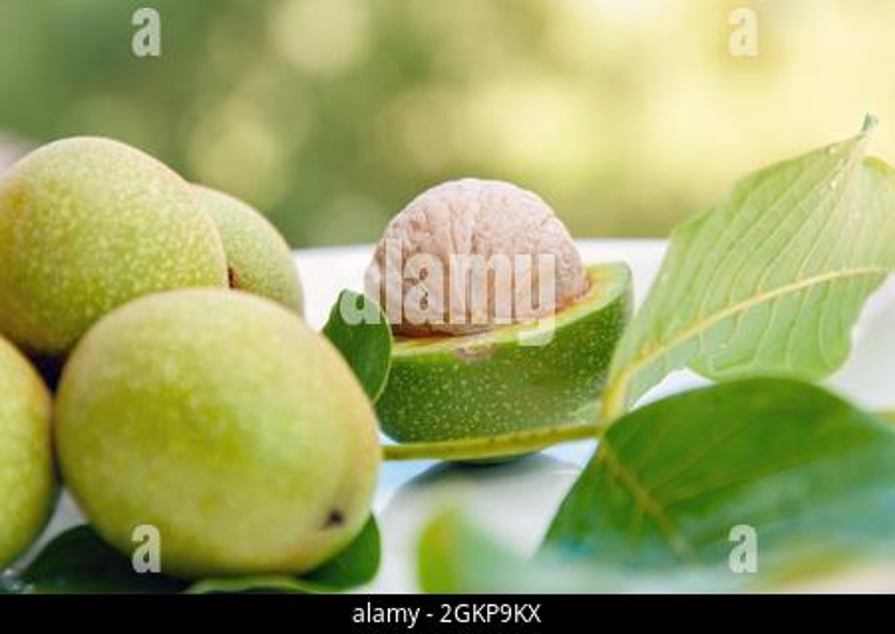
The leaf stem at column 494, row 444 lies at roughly 0.320 metres from the camera.
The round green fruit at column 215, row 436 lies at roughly 0.284 metres from the camera.
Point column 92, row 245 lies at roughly 0.319 metres from the camera.
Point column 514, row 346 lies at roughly 0.362 metres from the camera.
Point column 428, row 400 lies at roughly 0.364 metres from the camera.
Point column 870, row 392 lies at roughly 0.392 metres from the camera.
